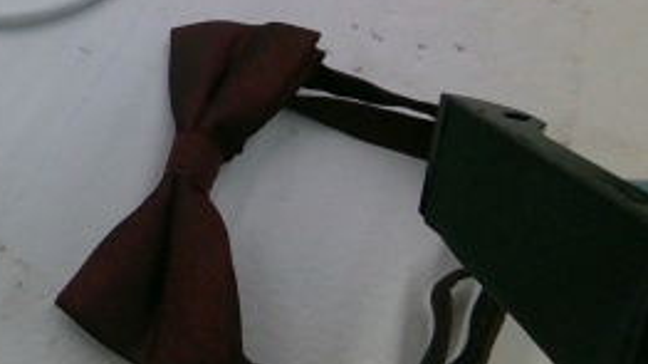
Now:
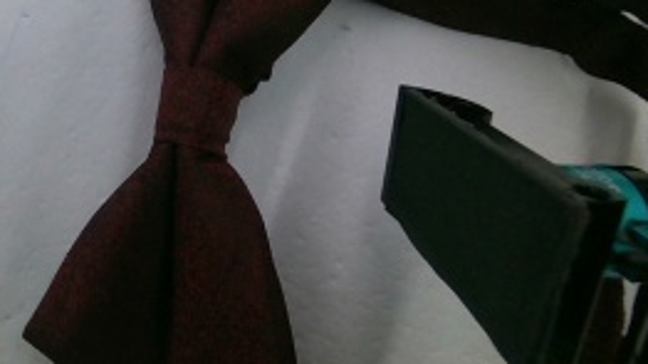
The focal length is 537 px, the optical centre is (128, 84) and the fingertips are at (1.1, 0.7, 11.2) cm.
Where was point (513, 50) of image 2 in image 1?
[400, 158]
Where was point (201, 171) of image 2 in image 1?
[192, 198]
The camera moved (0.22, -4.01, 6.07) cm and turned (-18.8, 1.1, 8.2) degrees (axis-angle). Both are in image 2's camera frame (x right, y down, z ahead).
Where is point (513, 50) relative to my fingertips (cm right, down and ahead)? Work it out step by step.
Same point in image 1: (400, 158)
Lens distortion: small
Corrected for the turn = (400, 158) rotated by (18.8, -1.1, -8.2) degrees = (388, -59)
Disparity in x = 388 - 513 = -125 px
Pixels from centre = 388 - 128 = 260 px
Depth = (focal length * move right - pixels from centre * move ahead) / disparity = (537 * 0.22 - 260 * 6.07) / (-125) = (118.14 - 1578.2) / (-125) = -1460.06 / (-125) = 11.7 cm
Right of the camera = (x - centre x) * depth / focal length = (513 - 128) * 11.7 / 537 = 8.4 cm
Down from the camera = (y - centre y) * depth / focal length = (50 - 84) * 11.7 / 537 = -0.7 cm
Offset = (right, down, depth) - fingertips = (8.4, -0.7, 11.7) - (1.1, 0.7, 11.2) = (7.3, -1.4, 0.5) cm
Between the fingers? no
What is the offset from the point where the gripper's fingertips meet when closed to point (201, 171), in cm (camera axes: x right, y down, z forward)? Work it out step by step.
Same point in image 1: (192, 198)
Lens distortion: small
Corrected for the turn = (192, 198) rotated by (18.8, -1.1, -8.2) degrees = (184, 11)
Disparity in y = 11 - 171 = -160 px
Pixels from centre = 11 - 84 = -73 px
Depth = (focal length * move down - pixels from centre * move ahead) / disparity = (537 * (-4.01) - (-73) * 6.07) / (-160) = (-2153.37 - (-443.11)) / (-160) = -1710.26 / (-160) = 10.7 cm
Right of the camera = (x - centre x) * depth / focal length = (201 - 128) * 10.7 / 537 = 1.5 cm
Down from the camera = (y - centre y) * depth / focal length = (171 - 84) * 10.7 / 537 = 1.7 cm
Offset = (right, down, depth) - fingertips = (1.5, 1.7, 10.7) - (1.1, 0.7, 11.2) = (0.4, 1.0, -0.5) cm
Between the fingers? yes
